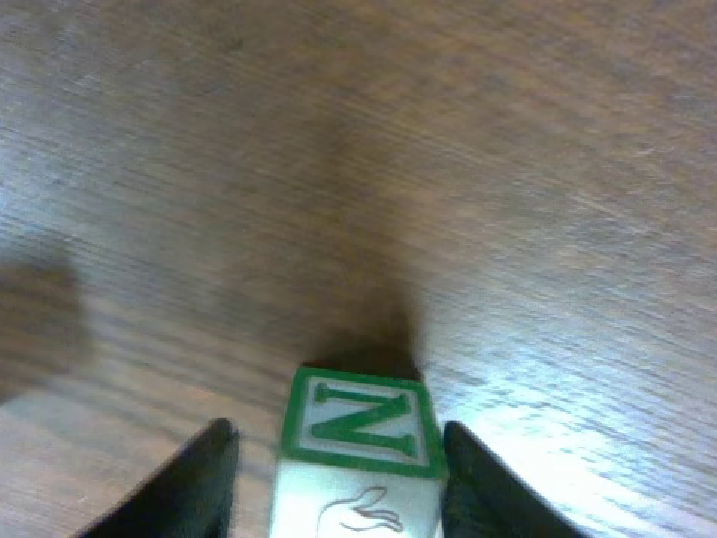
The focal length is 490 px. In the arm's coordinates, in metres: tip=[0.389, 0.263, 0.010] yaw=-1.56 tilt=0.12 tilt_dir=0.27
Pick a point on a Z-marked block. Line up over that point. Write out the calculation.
Z-marked block: at (360, 470)
Going straight down, the gripper lands at: (333, 445)
Offset right in the image ≈ 0.004 m
Offset up in the image ≈ 0.007 m (measured in the arm's xy plane; from this camera angle, the point appears below the landing spot)
Image right, in the arm's axes = (cos(yaw), sin(yaw)) = (cos(-1.56), sin(-1.56)) = (0.011, -1.000)
Image up, in the arm's axes = (-sin(yaw), cos(yaw)) = (1.000, 0.011)
Move = offset right × image right + offset up × image up = 0.004 × (0.011, -1.000) + 0.007 × (1.000, 0.011) = (0.007, -0.004) m
Goal = tip + move = (0.389, 0.263) + (0.007, -0.004) = (0.396, 0.259) m
Length of the move = √(0.007² + (-0.004)²) = 0.008 m
Already lined up (within 0.02 m)? 0.008 < 0.02, so yes
